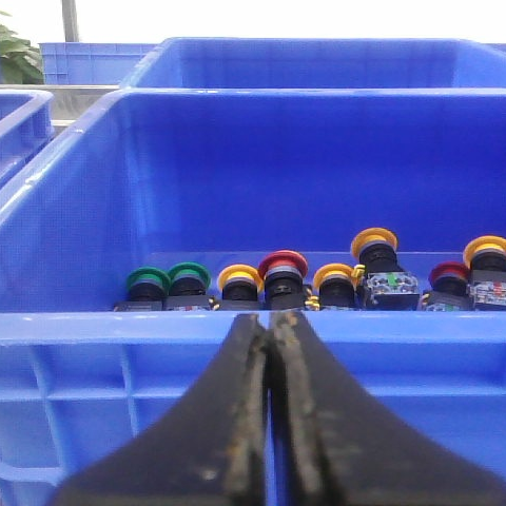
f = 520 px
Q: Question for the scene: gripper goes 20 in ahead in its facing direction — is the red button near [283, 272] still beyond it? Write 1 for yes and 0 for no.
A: 0
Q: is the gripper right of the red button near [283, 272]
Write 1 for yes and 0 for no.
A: 0
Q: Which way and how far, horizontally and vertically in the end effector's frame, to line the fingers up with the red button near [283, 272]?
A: 0.7 in to the right, 4.0 in down
